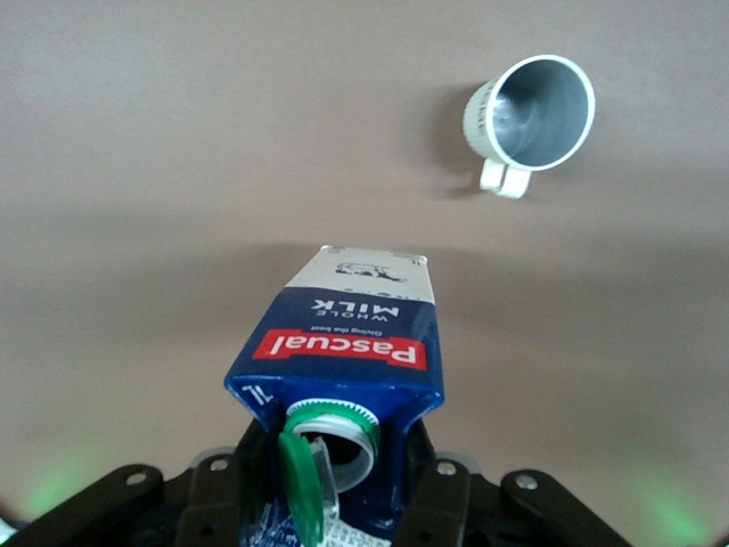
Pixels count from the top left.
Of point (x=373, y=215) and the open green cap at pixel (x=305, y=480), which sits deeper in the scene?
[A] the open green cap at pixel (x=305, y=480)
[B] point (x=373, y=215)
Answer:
B
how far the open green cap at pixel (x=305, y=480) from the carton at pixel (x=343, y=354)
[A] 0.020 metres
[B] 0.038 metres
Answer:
B
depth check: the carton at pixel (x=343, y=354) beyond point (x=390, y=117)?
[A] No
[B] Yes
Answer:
A
